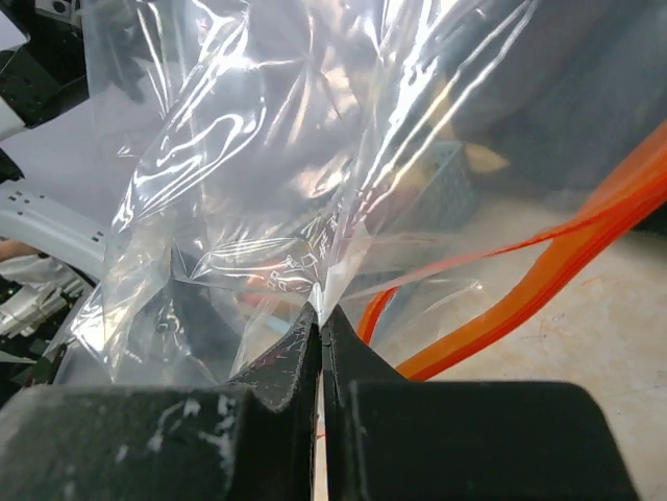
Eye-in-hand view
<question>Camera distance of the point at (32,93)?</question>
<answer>33.3 cm</answer>
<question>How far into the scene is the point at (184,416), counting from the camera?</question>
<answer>3.3 cm</answer>
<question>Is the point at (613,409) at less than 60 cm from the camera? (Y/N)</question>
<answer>Y</answer>
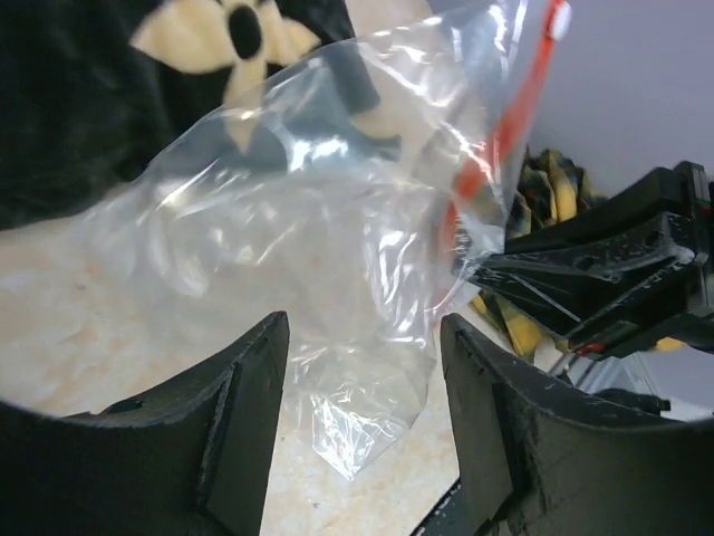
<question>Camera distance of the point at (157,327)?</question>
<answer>34.9 cm</answer>
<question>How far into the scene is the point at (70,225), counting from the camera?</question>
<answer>33.5 cm</answer>
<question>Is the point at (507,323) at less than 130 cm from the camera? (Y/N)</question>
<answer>Y</answer>
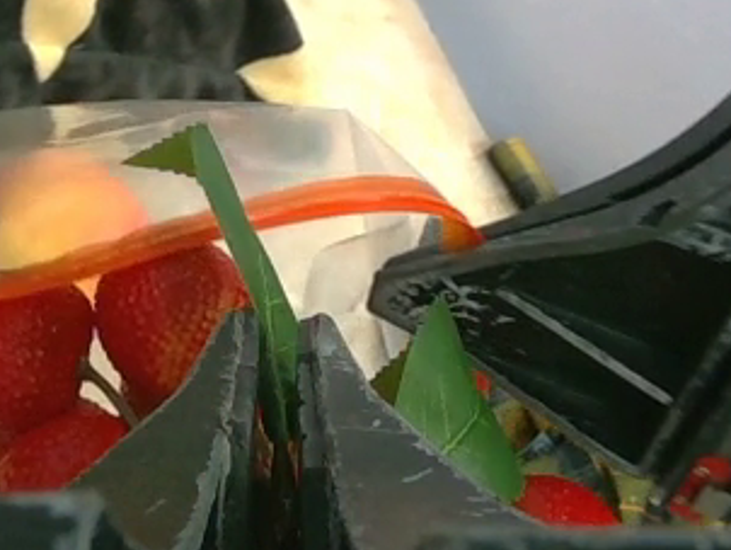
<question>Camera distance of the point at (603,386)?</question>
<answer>23.5 cm</answer>
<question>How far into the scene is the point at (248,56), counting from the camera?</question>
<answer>48.4 cm</answer>
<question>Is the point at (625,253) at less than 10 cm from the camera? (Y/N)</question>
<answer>N</answer>
